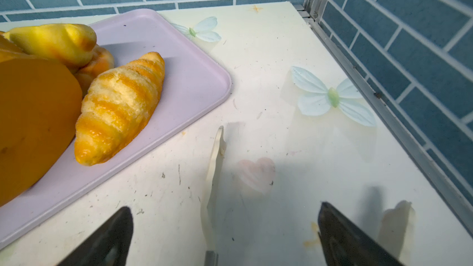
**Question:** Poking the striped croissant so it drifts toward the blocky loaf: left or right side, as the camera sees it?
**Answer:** Right.

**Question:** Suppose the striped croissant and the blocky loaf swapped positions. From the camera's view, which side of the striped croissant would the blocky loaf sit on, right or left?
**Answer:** Right.

